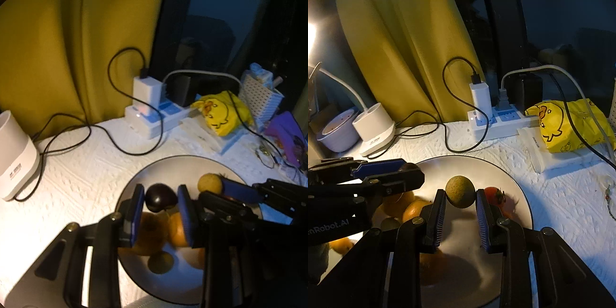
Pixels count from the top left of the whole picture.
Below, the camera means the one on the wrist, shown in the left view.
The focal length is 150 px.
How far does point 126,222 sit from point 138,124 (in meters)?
0.184

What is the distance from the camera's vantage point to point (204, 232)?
6.9 centimetres

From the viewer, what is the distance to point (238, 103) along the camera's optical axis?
0.261m

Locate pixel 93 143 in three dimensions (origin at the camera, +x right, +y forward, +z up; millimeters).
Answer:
(-98, 218, 17)

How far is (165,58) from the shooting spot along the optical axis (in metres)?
0.261

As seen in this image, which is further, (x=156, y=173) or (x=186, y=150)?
(x=186, y=150)

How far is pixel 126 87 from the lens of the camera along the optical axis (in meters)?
0.217

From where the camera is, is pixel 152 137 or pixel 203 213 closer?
pixel 203 213

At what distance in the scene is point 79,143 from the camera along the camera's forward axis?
21.0 cm

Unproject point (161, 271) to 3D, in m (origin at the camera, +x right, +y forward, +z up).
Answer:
(0.006, 0.103, -0.111)

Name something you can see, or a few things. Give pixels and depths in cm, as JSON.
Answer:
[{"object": "small yellow fruit", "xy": [160, 262], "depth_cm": 10.5}, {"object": "white plate", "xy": [179, 163], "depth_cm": 18.3}, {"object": "dark plum", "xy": [160, 198], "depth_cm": 11.0}]

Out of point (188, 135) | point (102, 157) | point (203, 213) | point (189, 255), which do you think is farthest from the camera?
point (188, 135)

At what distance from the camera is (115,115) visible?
0.853 feet

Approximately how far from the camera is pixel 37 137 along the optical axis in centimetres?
18.9

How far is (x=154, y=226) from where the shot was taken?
111 millimetres

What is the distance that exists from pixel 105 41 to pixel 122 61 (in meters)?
0.042

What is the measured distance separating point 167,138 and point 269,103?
27.6 centimetres

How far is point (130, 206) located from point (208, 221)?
4.9cm
